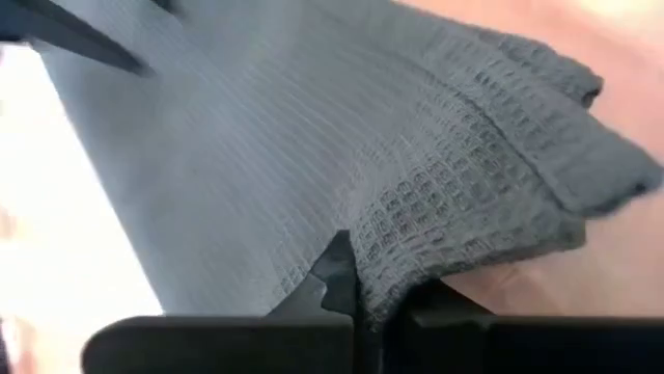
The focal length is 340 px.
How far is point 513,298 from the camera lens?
4.05 inches

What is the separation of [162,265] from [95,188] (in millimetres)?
97

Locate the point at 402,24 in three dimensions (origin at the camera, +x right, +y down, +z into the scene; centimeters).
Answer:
(2.6, -6.0, 12.4)

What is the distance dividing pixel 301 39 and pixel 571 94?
107mm

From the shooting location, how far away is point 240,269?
159 millimetres

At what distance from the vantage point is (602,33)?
0.100 meters

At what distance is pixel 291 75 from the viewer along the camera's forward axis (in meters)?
0.153

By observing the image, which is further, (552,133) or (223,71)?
(223,71)

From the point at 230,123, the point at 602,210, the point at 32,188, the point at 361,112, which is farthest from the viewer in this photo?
the point at 32,188

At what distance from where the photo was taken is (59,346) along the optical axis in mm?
238

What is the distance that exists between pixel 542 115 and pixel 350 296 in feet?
0.245

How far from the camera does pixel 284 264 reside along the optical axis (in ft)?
0.474

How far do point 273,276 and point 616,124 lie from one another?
13.2 centimetres

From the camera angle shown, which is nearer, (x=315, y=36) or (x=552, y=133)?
(x=552, y=133)

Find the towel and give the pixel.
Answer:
(415, 187)

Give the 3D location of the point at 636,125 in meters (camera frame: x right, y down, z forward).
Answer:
(0.085, -0.018, 0.093)

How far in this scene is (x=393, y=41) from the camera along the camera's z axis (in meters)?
0.126

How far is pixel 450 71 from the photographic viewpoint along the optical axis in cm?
11.0
